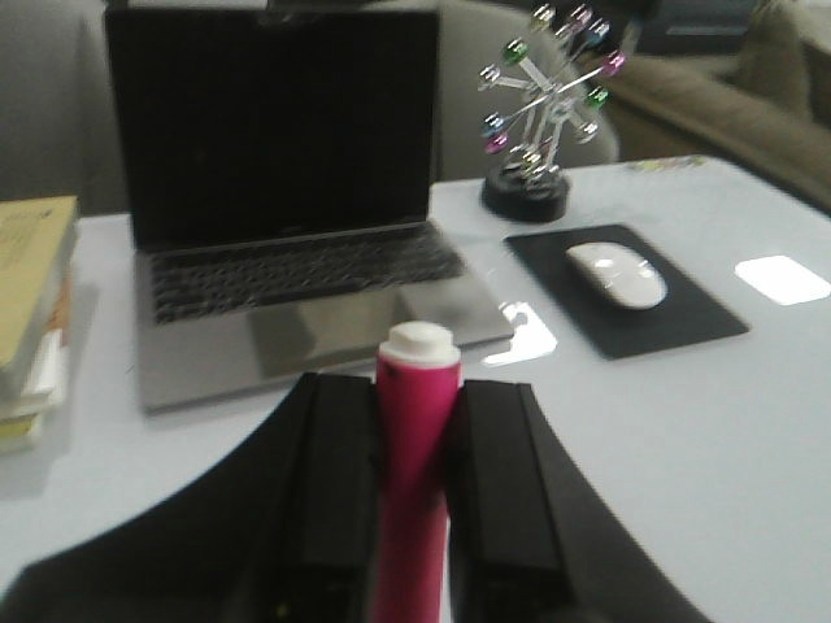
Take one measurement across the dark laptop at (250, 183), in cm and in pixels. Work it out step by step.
True size ≈ 29.9 cm
Endpoints: (130, 208), (430, 147)
Size in the image = √((430 − 130)² + (208 − 147)²) = 306 px
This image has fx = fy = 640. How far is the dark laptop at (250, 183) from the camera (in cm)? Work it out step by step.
Distance from the camera = focal length × true size ÷ size in the image = 640 × 29.9 ÷ 306 = 62.5 cm
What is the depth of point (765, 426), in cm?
49.6
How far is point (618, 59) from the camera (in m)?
0.71
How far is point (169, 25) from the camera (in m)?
0.53
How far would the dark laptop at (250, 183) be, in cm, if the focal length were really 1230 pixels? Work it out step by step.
Distance from the camera = focal length × true size ÷ size in the image = 1230 × 29.9 ÷ 306 = 120.2 cm
